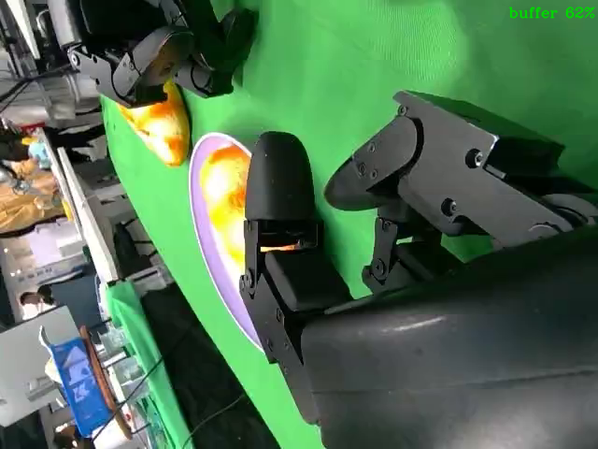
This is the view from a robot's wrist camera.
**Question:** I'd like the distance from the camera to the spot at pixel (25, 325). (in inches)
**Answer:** 45.8 inches.

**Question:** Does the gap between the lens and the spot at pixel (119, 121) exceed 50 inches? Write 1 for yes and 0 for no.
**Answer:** 0

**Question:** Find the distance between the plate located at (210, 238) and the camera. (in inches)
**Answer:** 15.0 inches.

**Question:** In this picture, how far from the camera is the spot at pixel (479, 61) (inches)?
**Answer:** 5.1 inches.

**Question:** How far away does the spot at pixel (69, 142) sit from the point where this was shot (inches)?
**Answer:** 117.4 inches.

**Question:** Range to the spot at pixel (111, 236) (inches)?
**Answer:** 46.8 inches.

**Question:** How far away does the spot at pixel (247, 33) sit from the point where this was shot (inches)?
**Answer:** 9.1 inches.

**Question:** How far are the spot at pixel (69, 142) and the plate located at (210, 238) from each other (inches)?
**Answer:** 126.2 inches.

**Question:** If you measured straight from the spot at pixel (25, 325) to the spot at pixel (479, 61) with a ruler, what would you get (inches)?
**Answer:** 56.6 inches.

